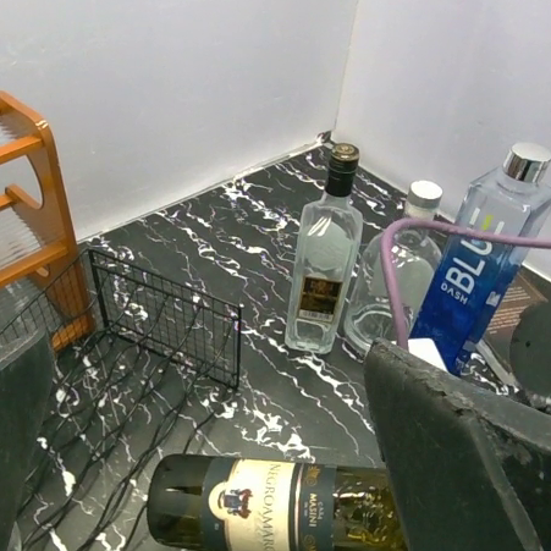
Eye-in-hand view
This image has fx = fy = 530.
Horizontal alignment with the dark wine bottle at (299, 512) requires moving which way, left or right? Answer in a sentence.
That's right.
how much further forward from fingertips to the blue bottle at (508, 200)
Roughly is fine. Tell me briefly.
The blue bottle at (508, 200): 267 millimeters.
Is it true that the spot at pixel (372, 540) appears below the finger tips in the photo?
Yes.
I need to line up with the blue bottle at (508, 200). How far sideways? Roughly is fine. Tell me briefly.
Looks like 263 millimeters to the right.
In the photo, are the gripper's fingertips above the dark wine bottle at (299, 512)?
Yes.
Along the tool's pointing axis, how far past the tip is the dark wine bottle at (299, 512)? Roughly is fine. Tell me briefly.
Around 34 millimeters forward.
